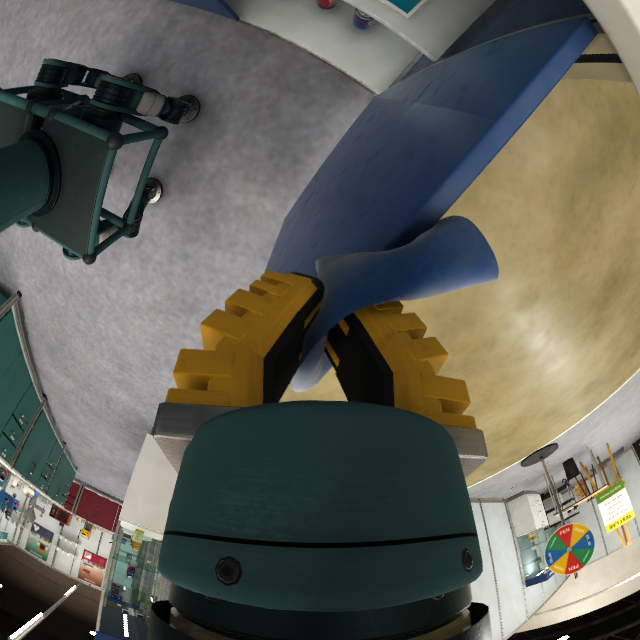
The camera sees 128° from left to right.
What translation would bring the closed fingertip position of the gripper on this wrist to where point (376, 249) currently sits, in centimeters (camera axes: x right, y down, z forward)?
(2.7, -3.6, 1.9)

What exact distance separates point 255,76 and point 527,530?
6.072 m

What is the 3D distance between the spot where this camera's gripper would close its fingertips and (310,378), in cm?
2.7

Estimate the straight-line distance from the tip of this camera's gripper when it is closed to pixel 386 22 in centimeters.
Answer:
48.0

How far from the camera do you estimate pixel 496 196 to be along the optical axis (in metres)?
0.833

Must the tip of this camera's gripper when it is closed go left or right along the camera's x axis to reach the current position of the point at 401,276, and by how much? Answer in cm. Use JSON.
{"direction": "right", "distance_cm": 2.8}

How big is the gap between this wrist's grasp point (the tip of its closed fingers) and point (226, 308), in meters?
0.042

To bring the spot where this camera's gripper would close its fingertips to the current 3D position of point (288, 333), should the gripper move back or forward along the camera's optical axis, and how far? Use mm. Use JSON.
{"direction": "back", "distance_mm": 31}

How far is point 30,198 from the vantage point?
0.973 ft

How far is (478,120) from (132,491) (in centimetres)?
227.4

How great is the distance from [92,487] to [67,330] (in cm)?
602.1

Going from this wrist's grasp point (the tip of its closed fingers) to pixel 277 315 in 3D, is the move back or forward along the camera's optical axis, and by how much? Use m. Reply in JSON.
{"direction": "back", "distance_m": 0.029}

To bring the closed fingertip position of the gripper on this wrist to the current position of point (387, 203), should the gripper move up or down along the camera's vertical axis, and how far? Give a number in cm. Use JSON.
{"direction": "up", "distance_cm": 6.8}

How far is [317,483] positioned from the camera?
35 mm

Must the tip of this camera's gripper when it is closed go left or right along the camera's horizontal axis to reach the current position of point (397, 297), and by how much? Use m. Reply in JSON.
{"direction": "right", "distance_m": 0.026}

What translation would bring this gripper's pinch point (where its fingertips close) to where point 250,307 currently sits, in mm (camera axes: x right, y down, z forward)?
(-23, -5, -29)

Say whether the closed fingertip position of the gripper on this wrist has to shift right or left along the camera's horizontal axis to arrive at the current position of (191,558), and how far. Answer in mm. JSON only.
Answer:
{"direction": "left", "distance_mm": 19}

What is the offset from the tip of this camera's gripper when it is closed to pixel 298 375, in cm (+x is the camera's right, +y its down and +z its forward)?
(-1.0, 2.3, 0.4)

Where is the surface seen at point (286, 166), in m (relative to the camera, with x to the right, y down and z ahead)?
(-0.106, -0.485, 0.812)

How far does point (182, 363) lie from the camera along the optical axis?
6.7cm
